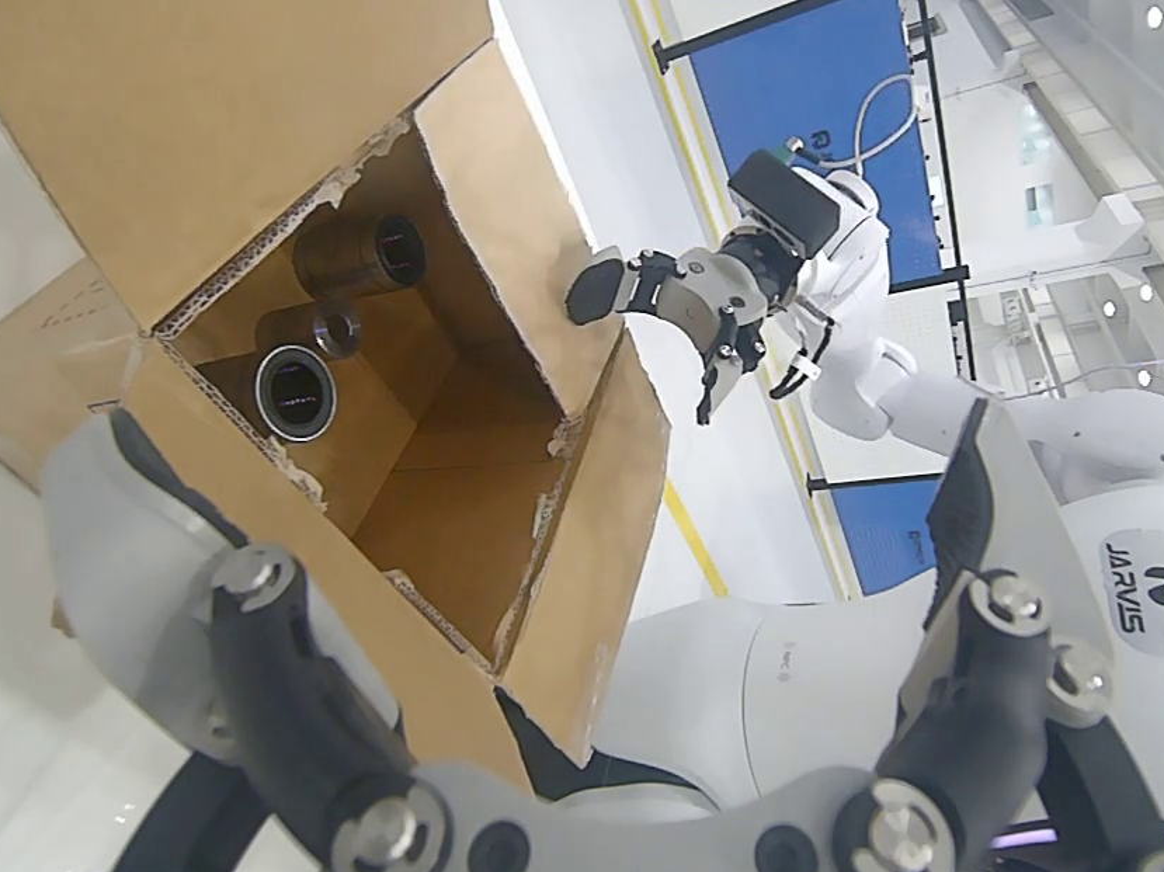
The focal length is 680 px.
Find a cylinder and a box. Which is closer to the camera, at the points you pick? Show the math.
Cylinder: at (346, 254), depth ≈ 42.1 cm
Box: at (233, 32), depth ≈ 21.8 cm
Depths: 21.8 < 42.1
Closer: box
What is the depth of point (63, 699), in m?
0.290
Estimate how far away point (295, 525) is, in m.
0.249
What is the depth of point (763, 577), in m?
3.416
